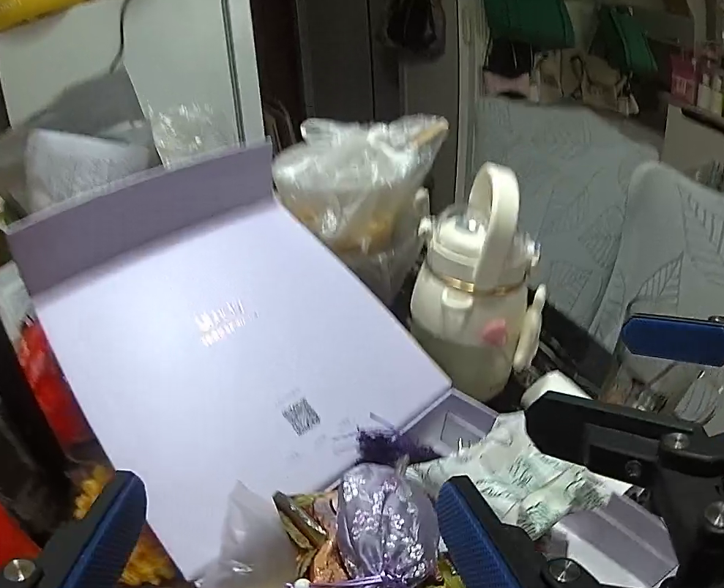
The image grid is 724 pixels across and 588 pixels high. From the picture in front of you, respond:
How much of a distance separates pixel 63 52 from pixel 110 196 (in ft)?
2.091

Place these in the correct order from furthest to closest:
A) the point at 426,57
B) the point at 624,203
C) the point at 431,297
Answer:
the point at 426,57 > the point at 624,203 > the point at 431,297

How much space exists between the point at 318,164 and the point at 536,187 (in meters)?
0.576

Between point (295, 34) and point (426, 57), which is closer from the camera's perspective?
point (426, 57)

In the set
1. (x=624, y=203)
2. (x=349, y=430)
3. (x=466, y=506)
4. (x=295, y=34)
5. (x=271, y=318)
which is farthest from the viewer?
(x=295, y=34)

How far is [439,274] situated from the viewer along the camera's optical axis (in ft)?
1.098

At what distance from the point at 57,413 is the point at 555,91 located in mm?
2315

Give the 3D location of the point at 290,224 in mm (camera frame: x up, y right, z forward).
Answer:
(59, -58, 373)

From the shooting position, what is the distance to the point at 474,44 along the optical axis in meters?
1.658

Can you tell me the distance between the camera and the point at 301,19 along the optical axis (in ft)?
10.600

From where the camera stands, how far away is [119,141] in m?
0.380

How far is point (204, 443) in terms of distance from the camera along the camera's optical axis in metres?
0.235

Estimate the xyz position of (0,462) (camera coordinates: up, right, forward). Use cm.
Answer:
(-9.6, -21.4, 19.0)

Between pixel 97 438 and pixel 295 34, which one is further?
pixel 295 34

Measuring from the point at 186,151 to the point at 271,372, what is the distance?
41.1 cm

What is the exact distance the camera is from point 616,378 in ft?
1.104

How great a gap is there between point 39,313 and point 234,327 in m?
0.139

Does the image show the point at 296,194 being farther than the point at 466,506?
Yes

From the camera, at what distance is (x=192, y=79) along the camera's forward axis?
76.9 cm

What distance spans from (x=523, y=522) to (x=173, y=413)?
0.668 ft

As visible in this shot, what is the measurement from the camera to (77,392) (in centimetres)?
22.6

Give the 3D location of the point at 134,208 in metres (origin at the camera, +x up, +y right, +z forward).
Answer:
(0.066, -0.160, 0.291)

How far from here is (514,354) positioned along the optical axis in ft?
1.066
